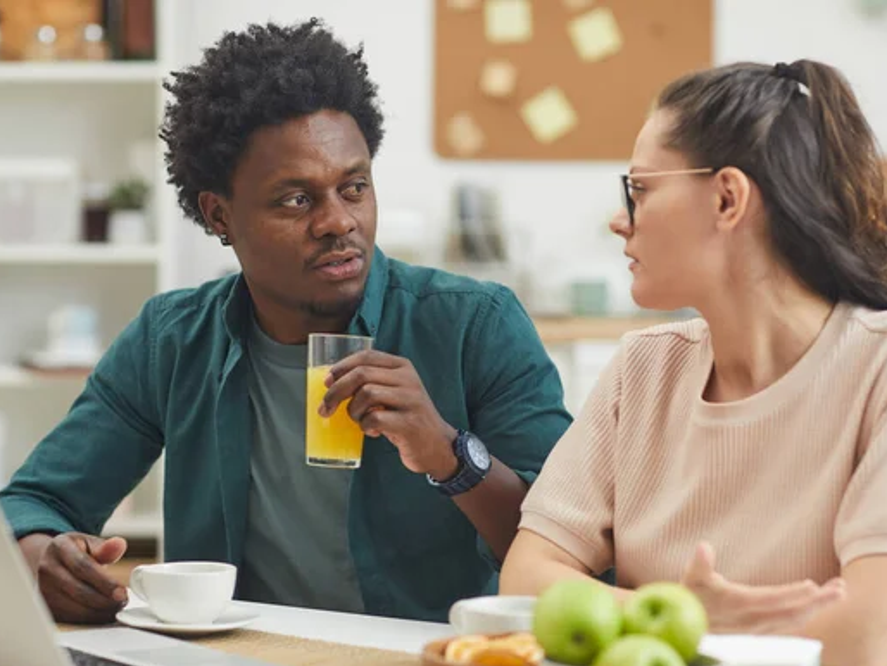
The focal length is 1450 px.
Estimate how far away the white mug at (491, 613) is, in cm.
126.9
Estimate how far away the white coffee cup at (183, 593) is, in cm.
147.6
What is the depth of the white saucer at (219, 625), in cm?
150.9
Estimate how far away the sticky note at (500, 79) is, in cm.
465.2
